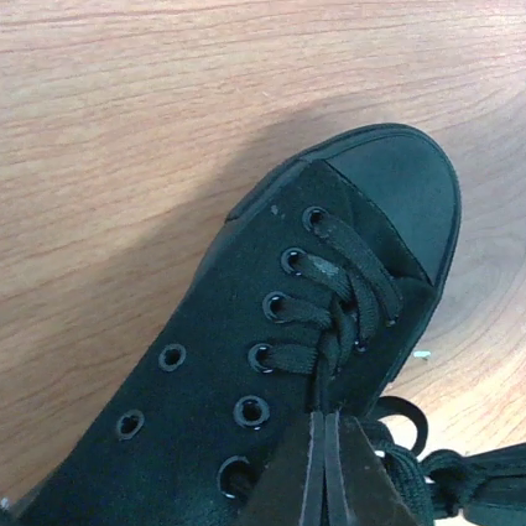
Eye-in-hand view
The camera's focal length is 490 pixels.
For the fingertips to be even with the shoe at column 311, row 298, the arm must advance 62 mm.
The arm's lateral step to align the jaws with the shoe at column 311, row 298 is 5 mm left.
